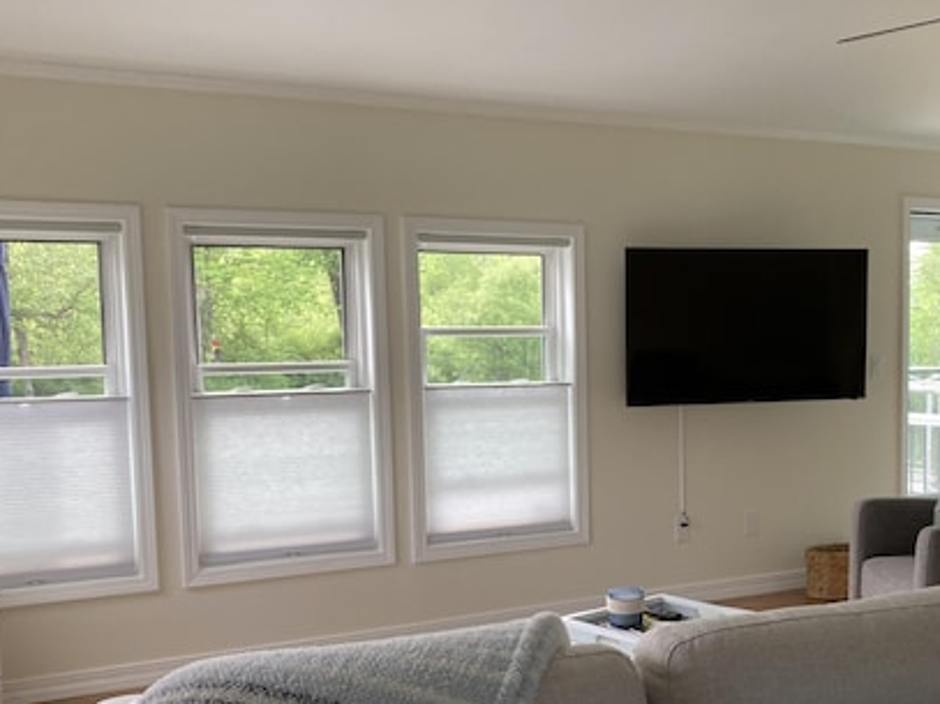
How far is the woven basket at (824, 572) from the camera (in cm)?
527.3
